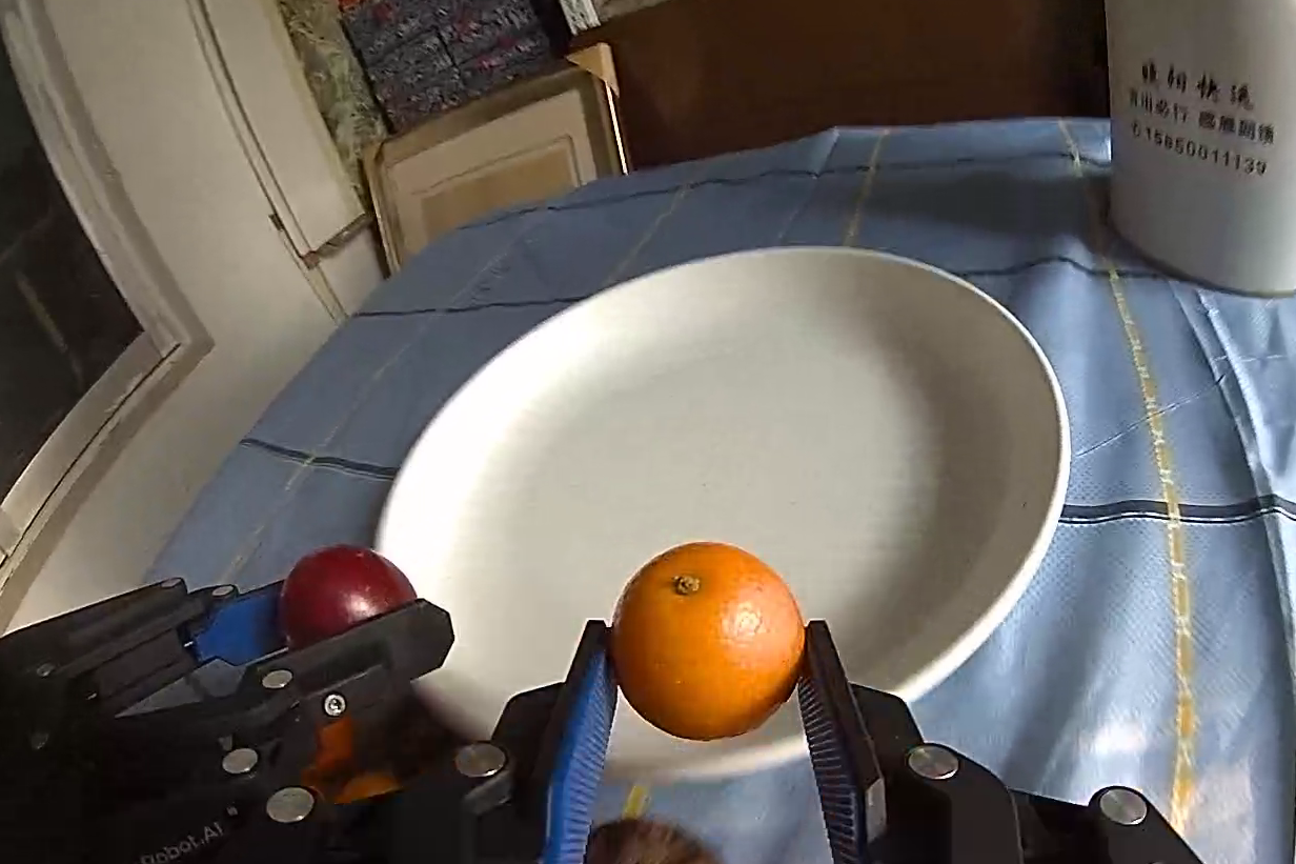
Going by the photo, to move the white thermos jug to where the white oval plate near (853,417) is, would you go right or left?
left

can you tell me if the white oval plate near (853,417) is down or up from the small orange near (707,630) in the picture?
up

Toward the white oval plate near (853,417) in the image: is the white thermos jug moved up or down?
down

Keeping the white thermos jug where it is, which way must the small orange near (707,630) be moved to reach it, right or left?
right

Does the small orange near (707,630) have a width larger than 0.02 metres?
yes

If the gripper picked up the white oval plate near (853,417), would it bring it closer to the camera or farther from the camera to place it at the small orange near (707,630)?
closer

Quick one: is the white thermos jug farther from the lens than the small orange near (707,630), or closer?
farther

